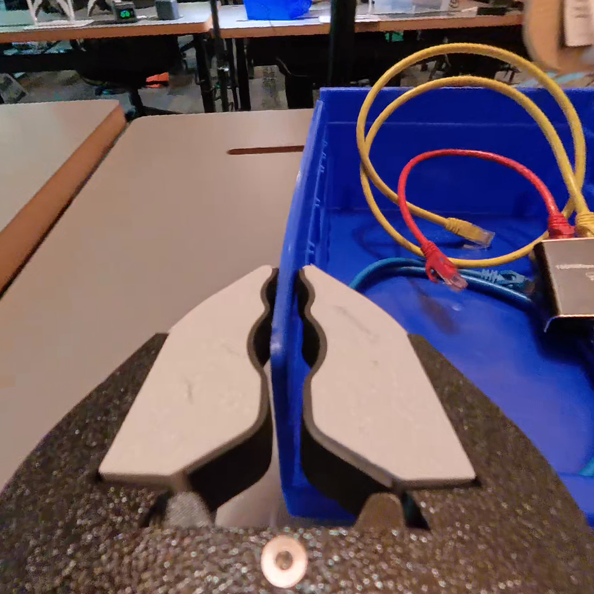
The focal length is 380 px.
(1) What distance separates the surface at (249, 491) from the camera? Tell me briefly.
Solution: 17.2cm from the camera.
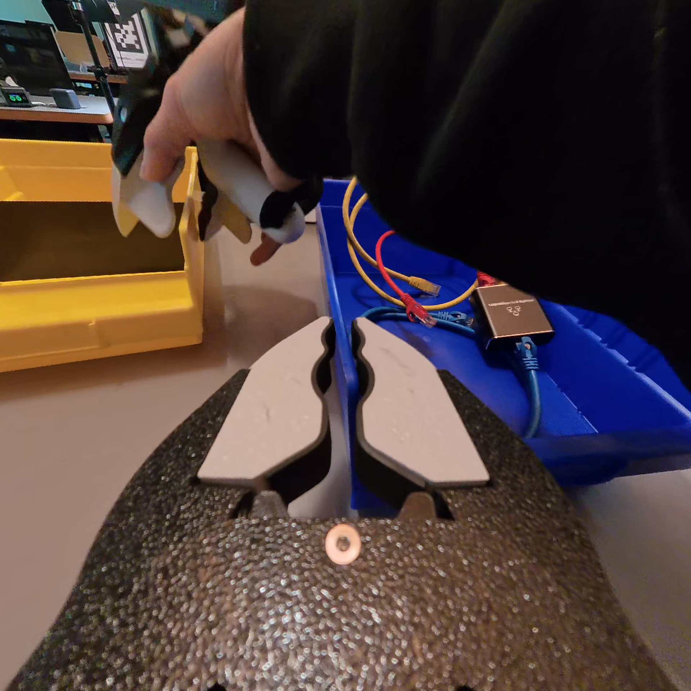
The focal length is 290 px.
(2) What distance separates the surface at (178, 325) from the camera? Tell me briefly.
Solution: 22.1cm from the camera.
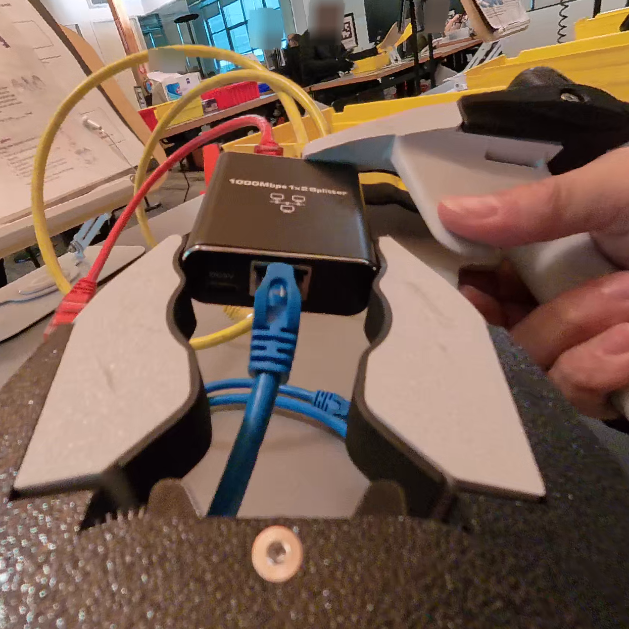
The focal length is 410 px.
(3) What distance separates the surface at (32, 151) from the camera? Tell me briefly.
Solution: 38.2cm from the camera.
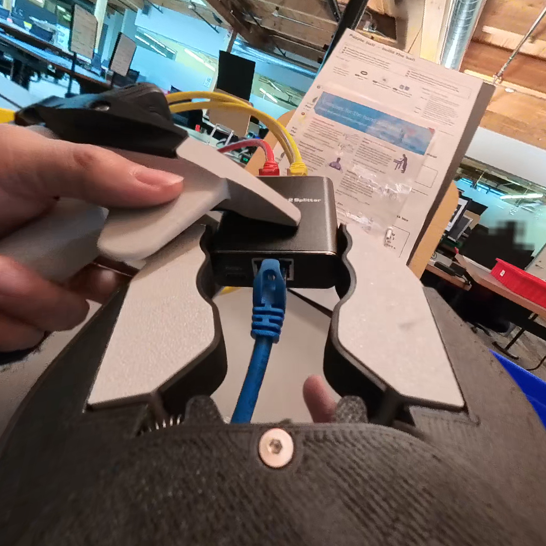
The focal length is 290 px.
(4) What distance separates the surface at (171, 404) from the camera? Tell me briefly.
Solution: 6.9cm from the camera.
